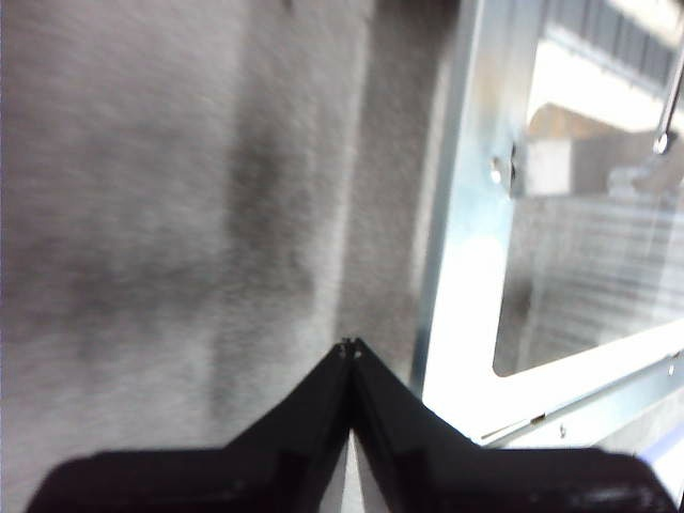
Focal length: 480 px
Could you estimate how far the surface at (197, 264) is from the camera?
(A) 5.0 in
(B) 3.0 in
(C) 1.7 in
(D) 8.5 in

A

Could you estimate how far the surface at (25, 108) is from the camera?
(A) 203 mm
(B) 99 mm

B

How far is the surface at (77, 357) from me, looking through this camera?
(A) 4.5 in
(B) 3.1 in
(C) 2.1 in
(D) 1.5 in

A

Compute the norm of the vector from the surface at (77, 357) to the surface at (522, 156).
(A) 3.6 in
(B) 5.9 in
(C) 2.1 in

B

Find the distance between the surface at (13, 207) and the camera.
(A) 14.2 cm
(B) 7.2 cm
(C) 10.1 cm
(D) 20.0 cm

C

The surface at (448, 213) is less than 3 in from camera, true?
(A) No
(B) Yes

A

